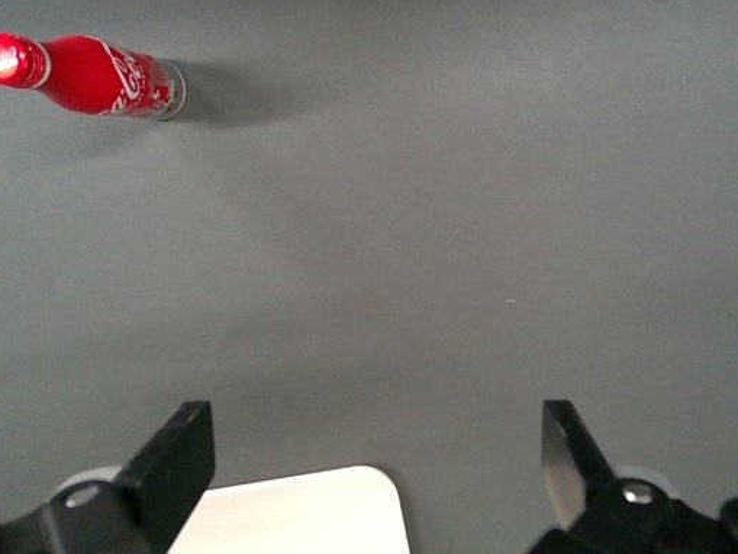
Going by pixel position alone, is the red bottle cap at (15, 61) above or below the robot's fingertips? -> Above.
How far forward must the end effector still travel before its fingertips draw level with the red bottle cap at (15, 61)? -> Approx. 162 millimetres.
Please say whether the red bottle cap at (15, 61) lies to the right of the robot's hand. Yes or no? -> No.
